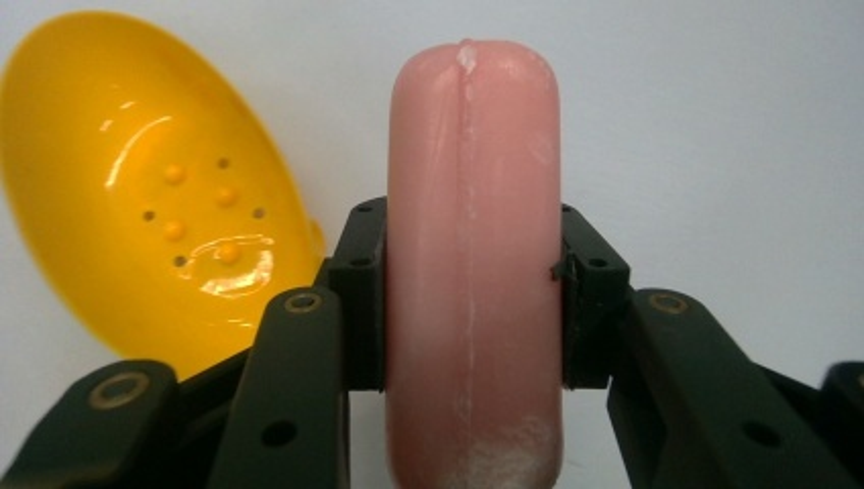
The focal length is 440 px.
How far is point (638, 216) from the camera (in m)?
0.199
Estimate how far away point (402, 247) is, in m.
0.079
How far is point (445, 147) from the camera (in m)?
0.075
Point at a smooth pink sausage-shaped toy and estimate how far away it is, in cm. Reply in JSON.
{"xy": [475, 168], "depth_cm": 7.5}
